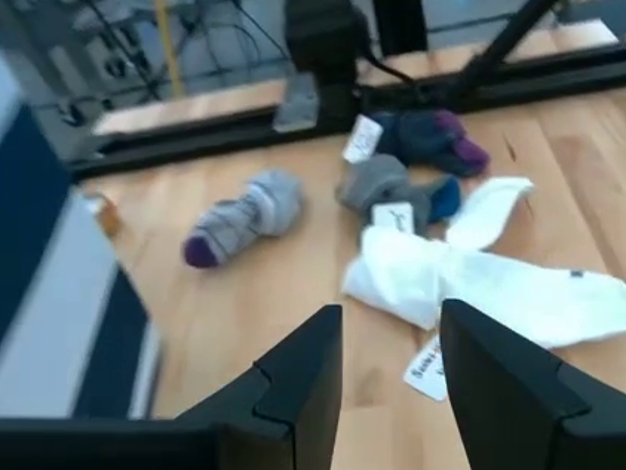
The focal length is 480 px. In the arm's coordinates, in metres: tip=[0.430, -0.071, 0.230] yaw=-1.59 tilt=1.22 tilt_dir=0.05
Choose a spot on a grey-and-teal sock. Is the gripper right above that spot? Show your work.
Grey-and-teal sock: pixel (389, 192)
Where the gripper would land: below the image
Offset right in the image ≈ -0.014 m
Offset up in the image ≈ 0.292 m
Image right, in the arm's axes = (cos(yaw), sin(yaw)) = (cos(-1.59), sin(-1.59)) = (-0.019, -1.000)
Image up, in the arm's axes = (-sin(yaw), cos(yaw)) = (1.000, -0.019)
Move = offset right × image right + offset up × image up = -0.014 × (-0.019, -1.000) + 0.292 × (1.000, -0.019) = (0.292, 0.008) m
Target = tip + move = (0.430, -0.071) + (0.292, 0.008) = (0.722, -0.063) m
Distance to move = √(0.292² + 0.008²) = 0.292 m
Lined up (within 0.02 m)? 0.292 ≥ 0.02, so no
